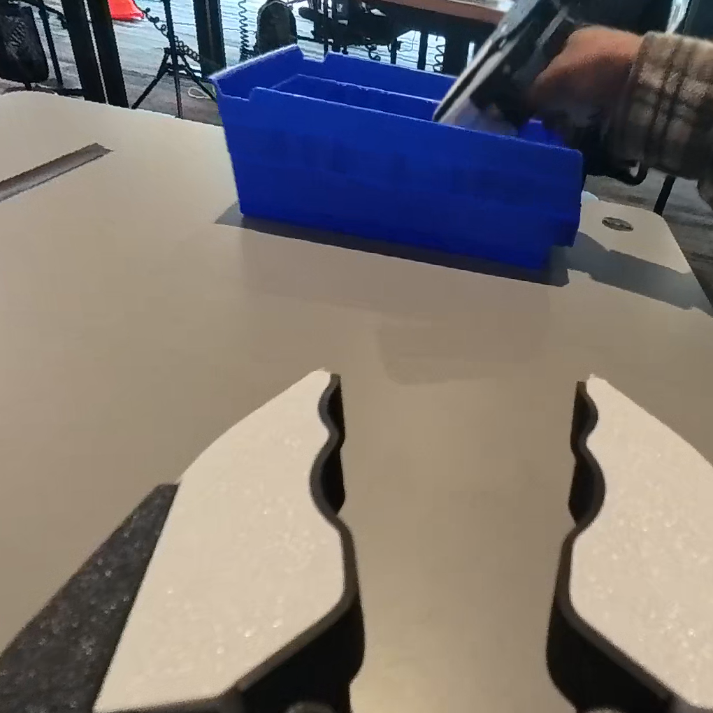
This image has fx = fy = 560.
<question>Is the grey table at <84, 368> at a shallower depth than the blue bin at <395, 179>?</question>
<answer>yes</answer>
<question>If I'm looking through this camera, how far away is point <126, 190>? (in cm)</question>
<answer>Roughly 55.2 centimeters.</answer>
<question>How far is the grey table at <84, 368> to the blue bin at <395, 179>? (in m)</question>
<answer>Around 0.263 meters.</answer>
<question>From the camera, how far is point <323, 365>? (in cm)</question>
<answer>That's 35.0 centimeters.</answer>
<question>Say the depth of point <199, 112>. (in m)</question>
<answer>Maybe 3.542 meters.</answer>
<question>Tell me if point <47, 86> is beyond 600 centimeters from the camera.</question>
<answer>no</answer>
